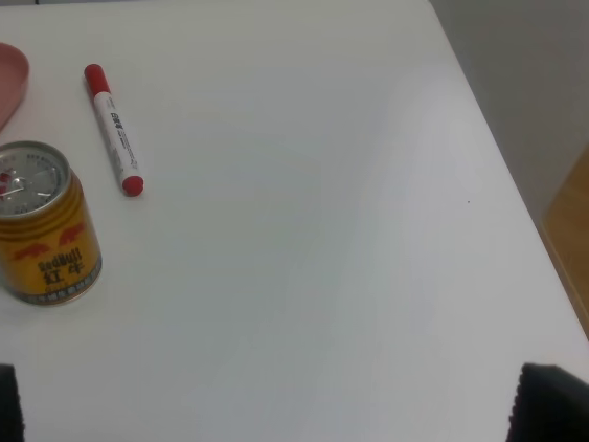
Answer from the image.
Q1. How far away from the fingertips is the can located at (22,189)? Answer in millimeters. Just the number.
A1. 295

